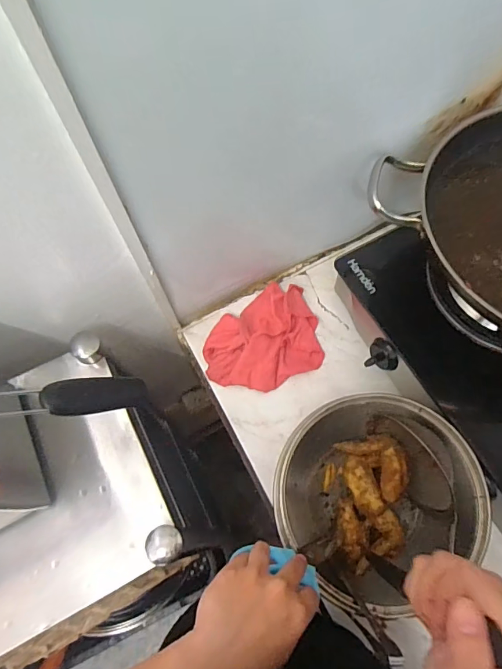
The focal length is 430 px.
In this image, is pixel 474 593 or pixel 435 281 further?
pixel 435 281

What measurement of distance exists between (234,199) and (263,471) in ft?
1.28

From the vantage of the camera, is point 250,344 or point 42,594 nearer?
point 42,594

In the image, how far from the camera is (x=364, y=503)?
1.659 feet

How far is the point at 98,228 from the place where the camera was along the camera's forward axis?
45.3 cm

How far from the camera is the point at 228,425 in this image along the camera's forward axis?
623 millimetres

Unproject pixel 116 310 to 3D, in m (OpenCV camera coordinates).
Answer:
(-0.181, -0.034, 0.592)

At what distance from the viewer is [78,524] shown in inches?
18.86

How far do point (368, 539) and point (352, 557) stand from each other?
2.8cm

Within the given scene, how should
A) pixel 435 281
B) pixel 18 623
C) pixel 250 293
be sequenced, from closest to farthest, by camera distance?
1. pixel 18 623
2. pixel 435 281
3. pixel 250 293

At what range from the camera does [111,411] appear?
51.4 cm

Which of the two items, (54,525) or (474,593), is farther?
(54,525)

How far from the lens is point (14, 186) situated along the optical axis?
382 mm

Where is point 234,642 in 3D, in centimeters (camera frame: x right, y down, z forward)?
(-1.1, 21.1, 29.4)

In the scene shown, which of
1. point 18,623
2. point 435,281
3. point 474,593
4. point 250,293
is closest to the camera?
point 474,593

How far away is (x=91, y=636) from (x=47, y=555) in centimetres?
50.9

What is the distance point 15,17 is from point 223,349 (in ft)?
1.44

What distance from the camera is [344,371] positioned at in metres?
0.65

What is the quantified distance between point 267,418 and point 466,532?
0.28 meters

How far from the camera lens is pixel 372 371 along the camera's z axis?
2.064ft

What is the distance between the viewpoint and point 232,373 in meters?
0.63

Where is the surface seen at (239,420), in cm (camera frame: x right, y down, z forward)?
(-1.6, 12.5, 62.3)

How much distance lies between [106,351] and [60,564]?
248 mm
